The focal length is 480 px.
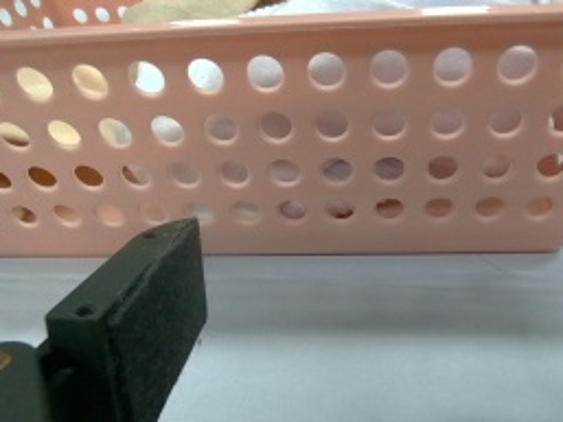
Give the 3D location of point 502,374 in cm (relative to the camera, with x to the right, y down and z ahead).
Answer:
(5.9, 4.4, 12.0)

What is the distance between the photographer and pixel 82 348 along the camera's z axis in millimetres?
67

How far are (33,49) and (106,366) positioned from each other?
89 millimetres

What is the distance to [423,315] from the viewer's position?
0.138m

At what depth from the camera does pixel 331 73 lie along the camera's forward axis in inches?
4.60

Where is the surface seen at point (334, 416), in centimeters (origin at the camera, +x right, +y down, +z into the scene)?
(1.4, 5.3, 12.1)

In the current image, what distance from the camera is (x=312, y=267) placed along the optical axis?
160 mm

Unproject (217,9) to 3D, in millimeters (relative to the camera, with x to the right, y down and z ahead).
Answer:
(-29, -95, 232)

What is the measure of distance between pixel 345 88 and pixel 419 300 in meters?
0.069

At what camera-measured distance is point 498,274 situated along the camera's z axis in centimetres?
14.5

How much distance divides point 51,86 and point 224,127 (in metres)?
0.045

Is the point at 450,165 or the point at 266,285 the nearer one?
the point at 450,165

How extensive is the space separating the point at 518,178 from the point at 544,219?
20 mm

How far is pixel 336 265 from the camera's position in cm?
15.9

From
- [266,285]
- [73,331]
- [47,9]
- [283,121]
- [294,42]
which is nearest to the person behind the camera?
[73,331]

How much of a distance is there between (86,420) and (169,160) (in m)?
0.084

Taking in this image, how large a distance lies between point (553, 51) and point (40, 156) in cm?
14.0

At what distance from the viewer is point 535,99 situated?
11.0 cm

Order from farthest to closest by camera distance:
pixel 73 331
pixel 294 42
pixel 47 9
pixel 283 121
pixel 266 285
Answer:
pixel 47 9, pixel 266 285, pixel 283 121, pixel 294 42, pixel 73 331

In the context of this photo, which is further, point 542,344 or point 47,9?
point 47,9

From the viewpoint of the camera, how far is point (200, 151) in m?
0.138

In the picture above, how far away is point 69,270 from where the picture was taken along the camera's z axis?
0.586 ft
